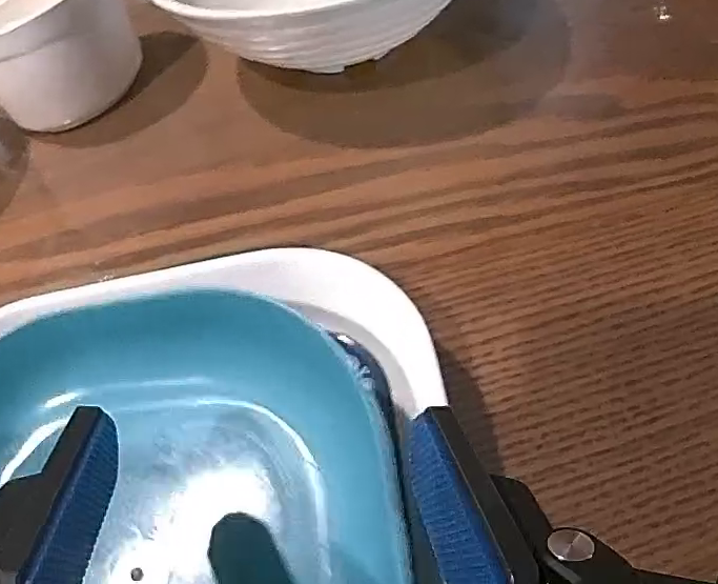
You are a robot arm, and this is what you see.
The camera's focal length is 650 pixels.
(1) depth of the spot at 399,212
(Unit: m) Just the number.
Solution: 0.205
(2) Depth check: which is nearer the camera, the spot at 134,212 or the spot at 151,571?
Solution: spot at 151,571
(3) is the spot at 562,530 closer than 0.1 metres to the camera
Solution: Yes
